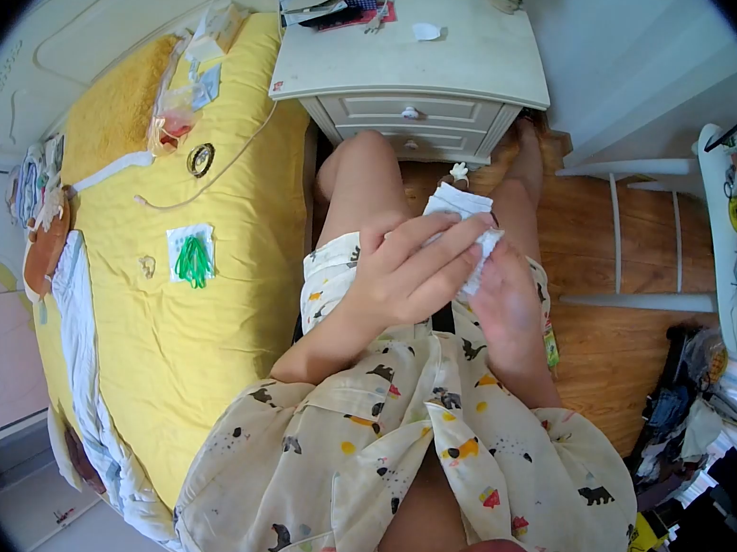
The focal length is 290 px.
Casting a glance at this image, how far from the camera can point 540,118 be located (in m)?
0.780

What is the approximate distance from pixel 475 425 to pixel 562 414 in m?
0.115

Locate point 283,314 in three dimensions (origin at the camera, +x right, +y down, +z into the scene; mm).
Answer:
(-190, 85, 632)

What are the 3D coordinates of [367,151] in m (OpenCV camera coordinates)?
(-0.003, -0.236, 0.517)

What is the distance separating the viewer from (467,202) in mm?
197

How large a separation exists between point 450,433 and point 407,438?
3.4 centimetres

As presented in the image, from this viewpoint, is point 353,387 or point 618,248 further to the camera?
point 618,248

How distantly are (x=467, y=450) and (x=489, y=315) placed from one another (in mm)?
128

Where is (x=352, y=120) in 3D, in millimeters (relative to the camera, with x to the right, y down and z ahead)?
(-39, -381, 642)

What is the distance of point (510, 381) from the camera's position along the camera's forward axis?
0.271 m

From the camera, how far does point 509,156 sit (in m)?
0.892

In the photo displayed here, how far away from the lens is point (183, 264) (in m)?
0.511

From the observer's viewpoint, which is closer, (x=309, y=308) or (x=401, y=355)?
(x=401, y=355)

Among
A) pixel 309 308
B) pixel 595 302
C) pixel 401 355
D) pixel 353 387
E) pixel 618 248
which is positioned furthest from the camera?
pixel 595 302

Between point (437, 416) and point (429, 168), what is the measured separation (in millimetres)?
898

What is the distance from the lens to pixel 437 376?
0.264 meters

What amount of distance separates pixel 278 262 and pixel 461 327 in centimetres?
41.6

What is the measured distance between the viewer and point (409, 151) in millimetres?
763

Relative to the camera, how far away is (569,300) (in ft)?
2.820

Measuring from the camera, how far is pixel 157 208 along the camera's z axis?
1.733ft

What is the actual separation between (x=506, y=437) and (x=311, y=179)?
2.528ft

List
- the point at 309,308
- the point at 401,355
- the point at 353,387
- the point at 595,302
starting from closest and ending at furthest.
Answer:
the point at 353,387 → the point at 401,355 → the point at 309,308 → the point at 595,302

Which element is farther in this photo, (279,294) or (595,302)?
(595,302)
